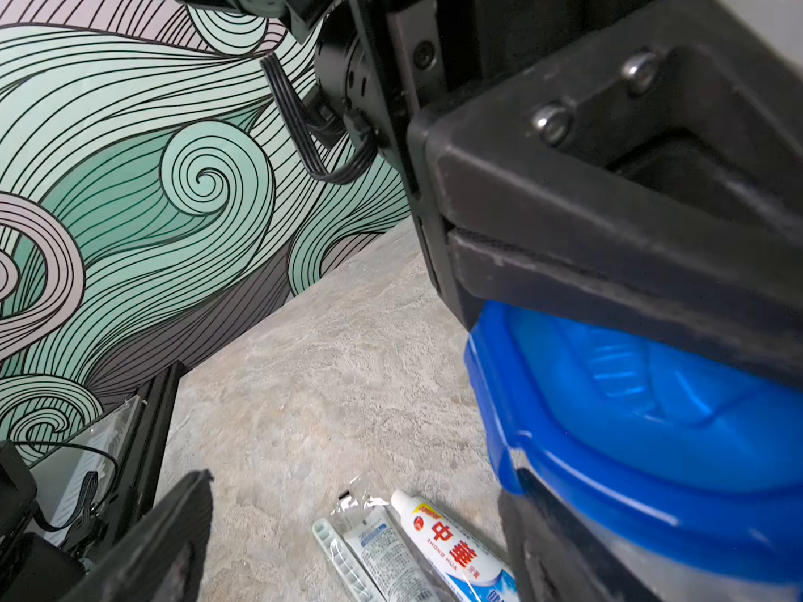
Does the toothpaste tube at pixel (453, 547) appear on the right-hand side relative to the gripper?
yes
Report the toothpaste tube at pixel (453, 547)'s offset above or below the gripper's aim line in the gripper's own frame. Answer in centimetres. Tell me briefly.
It's 11.2 centimetres down in the gripper's frame.
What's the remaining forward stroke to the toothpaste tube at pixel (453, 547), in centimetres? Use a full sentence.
Only counting the approach direction, the toothpaste tube at pixel (453, 547) is forward of the fingertip plane by 5.1 centimetres.
